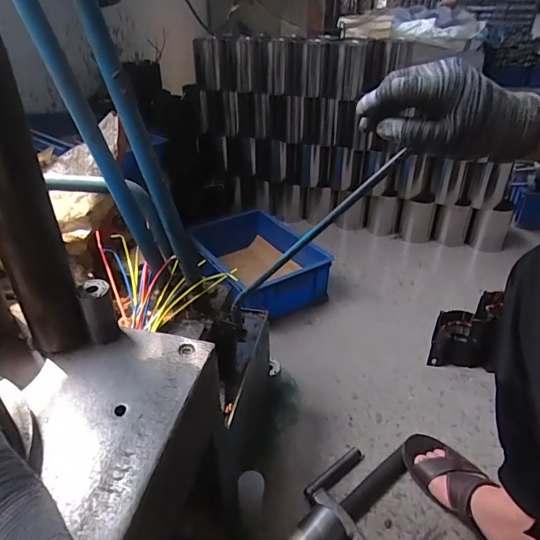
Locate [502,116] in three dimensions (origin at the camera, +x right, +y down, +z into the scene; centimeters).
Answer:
(21.1, -13.9, 40.0)

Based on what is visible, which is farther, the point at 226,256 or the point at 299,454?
the point at 226,256

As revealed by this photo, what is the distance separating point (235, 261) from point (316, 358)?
0.513 m

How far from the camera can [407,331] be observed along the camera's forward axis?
3.958 ft

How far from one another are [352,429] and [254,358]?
0.312 metres

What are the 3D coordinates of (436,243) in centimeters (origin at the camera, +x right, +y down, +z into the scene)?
(58.7, -9.5, 155.8)

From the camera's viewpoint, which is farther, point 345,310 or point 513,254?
point 513,254

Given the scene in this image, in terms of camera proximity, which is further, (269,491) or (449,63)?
(269,491)

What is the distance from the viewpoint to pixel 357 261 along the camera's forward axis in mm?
1480

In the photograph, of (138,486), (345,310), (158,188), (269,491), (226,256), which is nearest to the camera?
(138,486)

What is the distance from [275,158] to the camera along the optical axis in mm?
1624

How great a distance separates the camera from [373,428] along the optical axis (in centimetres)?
94.5

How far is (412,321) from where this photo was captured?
1239mm

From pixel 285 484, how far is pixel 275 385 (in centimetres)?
23.2

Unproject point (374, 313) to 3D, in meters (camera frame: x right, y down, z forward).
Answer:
(0.298, 0.126, 1.264)

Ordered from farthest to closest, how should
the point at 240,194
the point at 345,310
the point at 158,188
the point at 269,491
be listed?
the point at 240,194 > the point at 345,310 > the point at 269,491 > the point at 158,188

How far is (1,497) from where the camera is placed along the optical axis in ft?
0.876

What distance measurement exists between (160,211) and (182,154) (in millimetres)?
1069

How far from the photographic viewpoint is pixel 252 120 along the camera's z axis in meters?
1.542

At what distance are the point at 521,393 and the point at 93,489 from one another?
0.488m

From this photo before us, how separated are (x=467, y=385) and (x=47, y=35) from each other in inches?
41.24

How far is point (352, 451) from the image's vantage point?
0.892m

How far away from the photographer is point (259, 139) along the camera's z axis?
1.582m
